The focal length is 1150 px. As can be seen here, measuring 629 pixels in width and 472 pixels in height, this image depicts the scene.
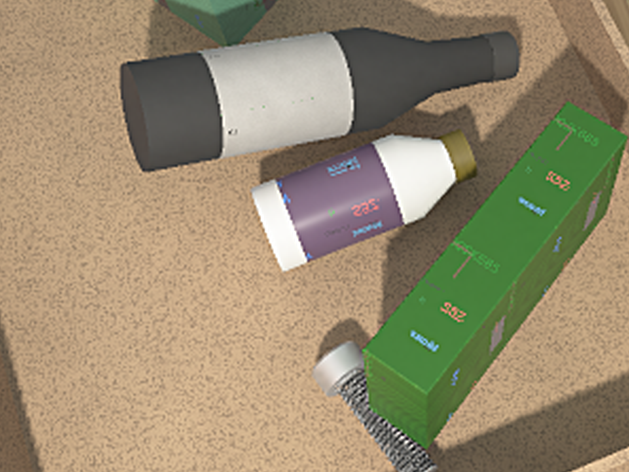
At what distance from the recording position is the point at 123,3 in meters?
0.764

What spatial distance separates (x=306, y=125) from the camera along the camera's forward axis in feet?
2.090

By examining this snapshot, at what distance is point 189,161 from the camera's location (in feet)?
2.068

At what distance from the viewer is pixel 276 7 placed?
74.8 centimetres

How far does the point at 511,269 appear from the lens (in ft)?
1.840

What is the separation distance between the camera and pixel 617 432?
2.047 feet

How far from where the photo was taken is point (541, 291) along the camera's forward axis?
2.063 feet

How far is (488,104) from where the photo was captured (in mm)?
704

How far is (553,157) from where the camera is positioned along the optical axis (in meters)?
0.589
